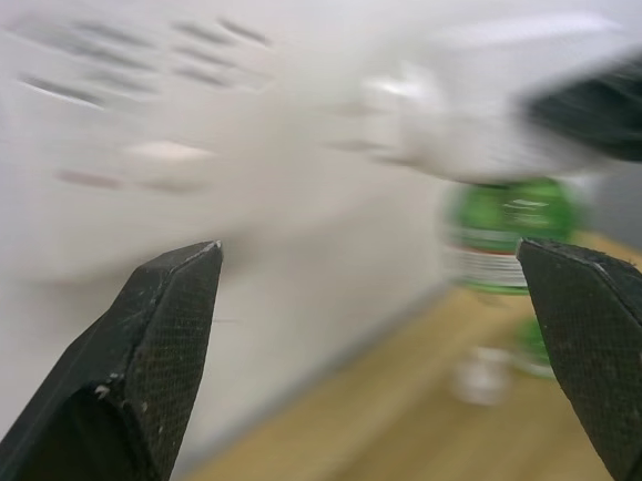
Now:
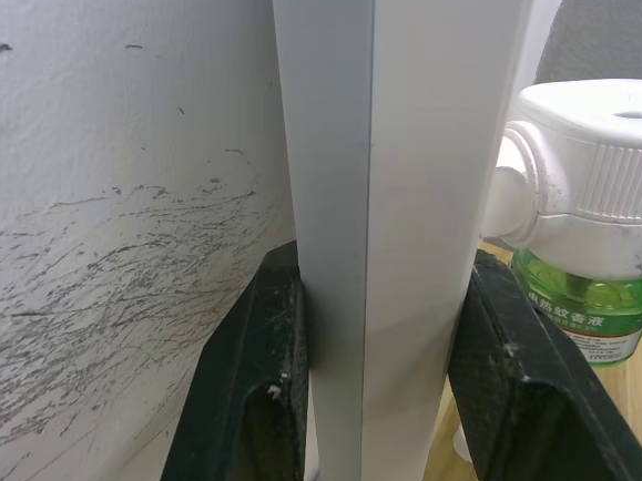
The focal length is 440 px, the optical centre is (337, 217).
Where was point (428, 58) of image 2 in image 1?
out of view
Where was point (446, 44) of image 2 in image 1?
out of view
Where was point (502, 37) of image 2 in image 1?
out of view
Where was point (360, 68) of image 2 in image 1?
out of view
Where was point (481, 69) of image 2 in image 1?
out of view
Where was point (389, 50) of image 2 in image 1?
out of view
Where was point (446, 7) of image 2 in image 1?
out of view
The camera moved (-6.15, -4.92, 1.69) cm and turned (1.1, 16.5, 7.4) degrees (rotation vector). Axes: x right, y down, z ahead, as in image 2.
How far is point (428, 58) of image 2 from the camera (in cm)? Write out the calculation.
In image 1: out of view, so can't triangulate
Estimated depth ~ 5.3 cm
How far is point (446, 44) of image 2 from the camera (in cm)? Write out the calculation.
In image 1: out of view, so can't triangulate
Estimated depth ~ 5.3 cm
